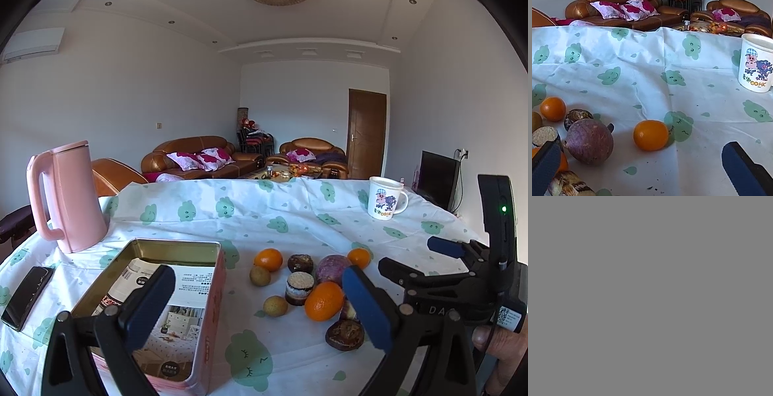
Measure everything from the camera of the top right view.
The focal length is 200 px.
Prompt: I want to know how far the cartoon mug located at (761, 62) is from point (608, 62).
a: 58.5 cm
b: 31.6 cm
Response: b

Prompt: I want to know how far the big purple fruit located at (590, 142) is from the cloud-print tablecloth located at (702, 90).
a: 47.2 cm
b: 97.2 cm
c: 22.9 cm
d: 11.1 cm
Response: c

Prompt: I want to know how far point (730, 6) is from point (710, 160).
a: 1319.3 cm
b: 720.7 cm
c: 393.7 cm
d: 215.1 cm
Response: c

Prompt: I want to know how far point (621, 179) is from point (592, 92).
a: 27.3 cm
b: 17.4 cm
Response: b

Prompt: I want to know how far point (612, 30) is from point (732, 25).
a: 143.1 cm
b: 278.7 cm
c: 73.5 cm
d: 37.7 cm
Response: b

